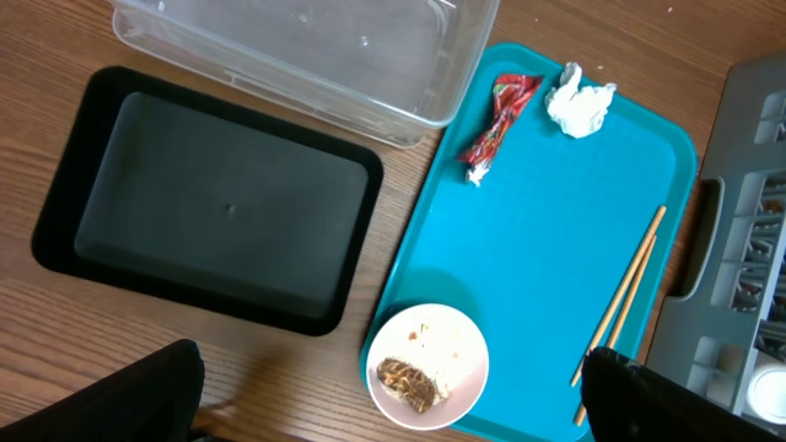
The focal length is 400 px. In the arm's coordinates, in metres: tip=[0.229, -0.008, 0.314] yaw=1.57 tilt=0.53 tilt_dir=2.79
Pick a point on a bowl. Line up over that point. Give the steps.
Bowl: at (428, 366)
Where the gripper would land: (330, 265)
Gap right in the image ≈ 0.099 m
Gap up in the image ≈ -0.103 m
Image right, in the arm's axes = (cos(yaw), sin(yaw)) = (cos(1.57), sin(1.57)) = (0.001, 1.000)
Image up, in the arm's axes = (-sin(yaw), cos(yaw)) = (-1.000, 0.001)
Move = gap right · image right + gap up · image up = 0.099 · (0.001, 1.000) + (-0.103) · (-1.000, 0.001) = (0.103, 0.099) m
Goal = tip + move = (0.229, -0.008) + (0.103, 0.099) = (0.332, 0.091) m
Length of the move = √(0.103² + 0.099²) = 0.143 m
Lined up before moving (within 0.02 m)? 0.143 ≥ 0.02, so no
